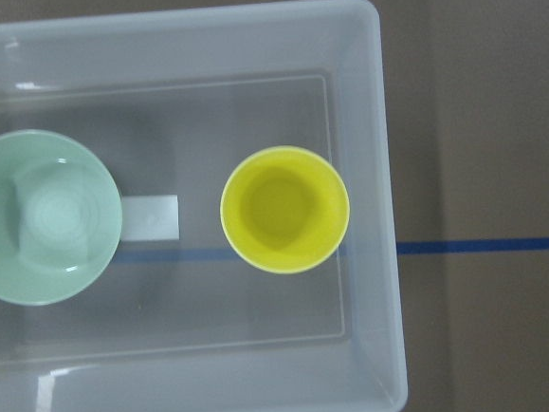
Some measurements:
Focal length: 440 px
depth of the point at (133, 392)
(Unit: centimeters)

Roughly 30.0 centimeters.

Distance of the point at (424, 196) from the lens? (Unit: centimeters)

Approximately 34.7 centimeters.

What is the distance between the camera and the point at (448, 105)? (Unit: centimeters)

It's roughly 34.6 centimeters from the lens.

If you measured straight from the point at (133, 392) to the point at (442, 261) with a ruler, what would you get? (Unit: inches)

Straight line: 9.7 inches.

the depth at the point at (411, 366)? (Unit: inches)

The point at (411, 366) sits about 13.7 inches away.

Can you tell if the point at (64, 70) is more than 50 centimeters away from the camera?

Nope.

